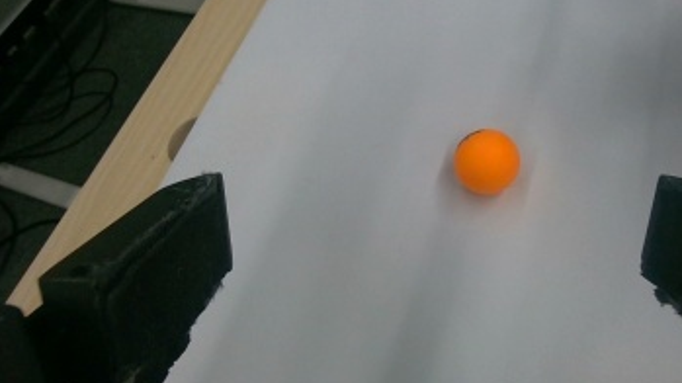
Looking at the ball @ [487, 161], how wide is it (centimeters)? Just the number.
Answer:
3.9
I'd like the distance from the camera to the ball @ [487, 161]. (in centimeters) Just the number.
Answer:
24.7
